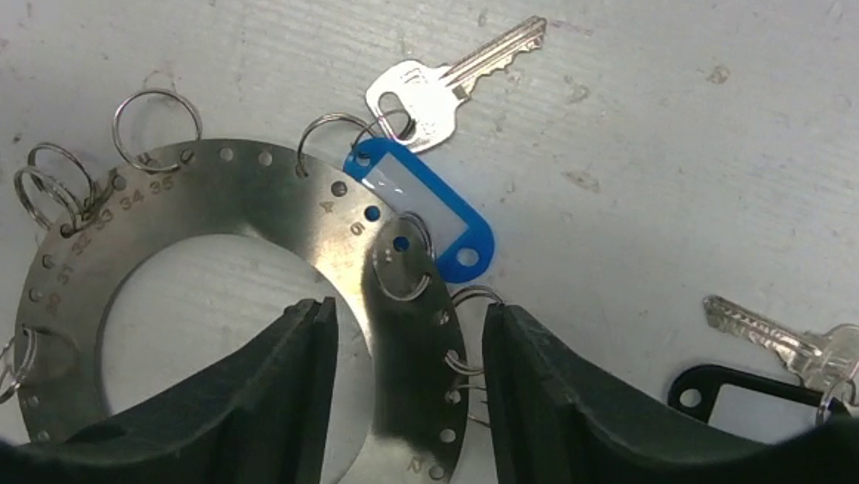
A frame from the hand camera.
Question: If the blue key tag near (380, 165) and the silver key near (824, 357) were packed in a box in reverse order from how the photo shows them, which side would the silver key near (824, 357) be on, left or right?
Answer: left

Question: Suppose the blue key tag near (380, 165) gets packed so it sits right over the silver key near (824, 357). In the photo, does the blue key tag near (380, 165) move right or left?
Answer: right

